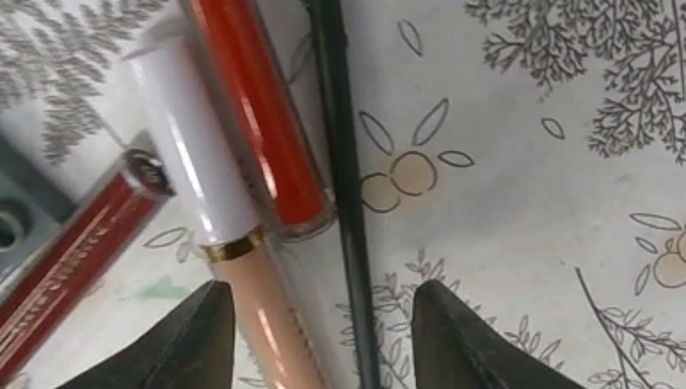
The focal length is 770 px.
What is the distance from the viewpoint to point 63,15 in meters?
0.147

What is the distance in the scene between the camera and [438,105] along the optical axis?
15.0cm

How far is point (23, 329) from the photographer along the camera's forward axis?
16.5cm

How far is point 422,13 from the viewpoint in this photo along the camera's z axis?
143 mm

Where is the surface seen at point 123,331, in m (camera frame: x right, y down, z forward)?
(-0.051, 0.032, 0.177)

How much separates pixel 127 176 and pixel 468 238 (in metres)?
0.071

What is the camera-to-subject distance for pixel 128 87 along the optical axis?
15.2 centimetres

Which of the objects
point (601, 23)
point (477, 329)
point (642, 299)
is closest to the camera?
point (477, 329)

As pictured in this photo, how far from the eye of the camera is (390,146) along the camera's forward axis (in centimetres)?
15.4

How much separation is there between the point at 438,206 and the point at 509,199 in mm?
14

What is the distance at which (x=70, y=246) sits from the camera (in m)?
0.157

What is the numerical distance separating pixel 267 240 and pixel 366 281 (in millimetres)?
23

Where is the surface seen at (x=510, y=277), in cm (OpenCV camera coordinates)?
(3.6, 1.8, 16.4)

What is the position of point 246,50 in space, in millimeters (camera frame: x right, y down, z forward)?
(-18, -26, 139)

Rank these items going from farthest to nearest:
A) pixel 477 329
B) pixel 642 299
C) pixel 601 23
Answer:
1. pixel 642 299
2. pixel 601 23
3. pixel 477 329

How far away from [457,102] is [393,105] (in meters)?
0.012

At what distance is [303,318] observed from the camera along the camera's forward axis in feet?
0.563

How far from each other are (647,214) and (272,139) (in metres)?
0.077

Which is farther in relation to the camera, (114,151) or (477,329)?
(114,151)

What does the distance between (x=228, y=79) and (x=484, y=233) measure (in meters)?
0.061

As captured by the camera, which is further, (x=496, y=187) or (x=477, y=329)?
(x=496, y=187)

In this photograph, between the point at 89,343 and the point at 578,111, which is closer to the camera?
the point at 578,111

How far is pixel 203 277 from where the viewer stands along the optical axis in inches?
6.67
